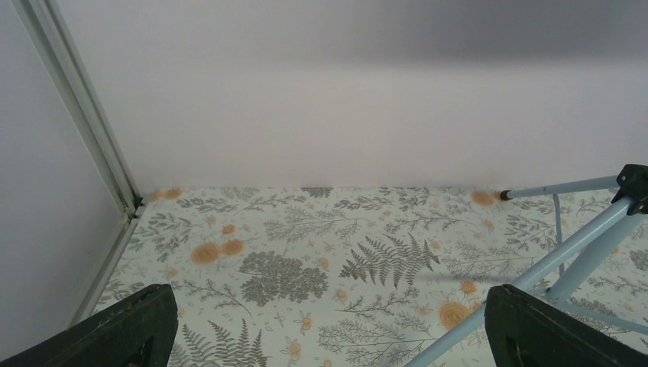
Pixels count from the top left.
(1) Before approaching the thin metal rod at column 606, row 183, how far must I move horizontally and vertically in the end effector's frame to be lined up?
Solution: The alignment correction needed for the thin metal rod at column 606, row 183 in the gripper frame is 303 mm right and 81 mm down.
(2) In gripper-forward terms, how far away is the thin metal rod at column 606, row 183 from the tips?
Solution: Moving straight along its axis, the tool tip reaches the level of the thin metal rod at column 606, row 183 after 258 mm.
